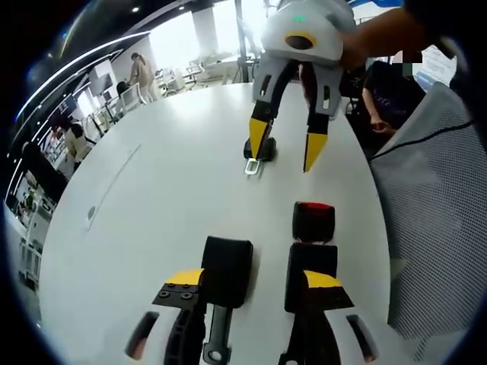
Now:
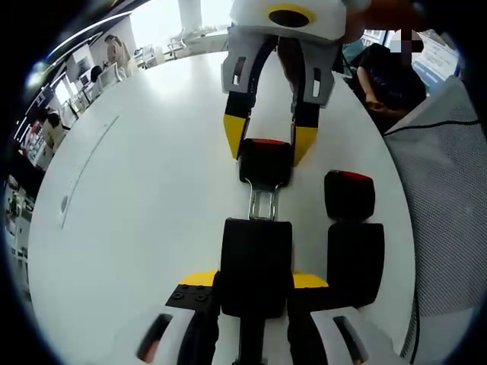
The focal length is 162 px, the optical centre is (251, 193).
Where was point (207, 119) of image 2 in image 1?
[215, 152]
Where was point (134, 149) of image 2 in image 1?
[158, 170]
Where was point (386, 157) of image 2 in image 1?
[370, 182]
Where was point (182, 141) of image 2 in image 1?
[194, 169]
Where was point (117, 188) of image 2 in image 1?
[143, 199]
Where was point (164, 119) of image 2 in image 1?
[183, 148]
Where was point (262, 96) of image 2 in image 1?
hidden
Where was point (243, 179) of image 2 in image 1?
moved
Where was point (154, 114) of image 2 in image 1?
[175, 142]
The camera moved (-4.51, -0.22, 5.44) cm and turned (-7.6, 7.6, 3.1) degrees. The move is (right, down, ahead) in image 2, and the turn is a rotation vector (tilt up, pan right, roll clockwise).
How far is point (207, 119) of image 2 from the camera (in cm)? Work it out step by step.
In image 1: (215, 152)
Lens distortion: too large to triangulate
Depth by eye ≈ 20.9 cm
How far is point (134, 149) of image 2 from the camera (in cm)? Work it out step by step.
In image 1: (158, 170)
Lens distortion: too large to triangulate
Depth by eye ≈ 19.0 cm
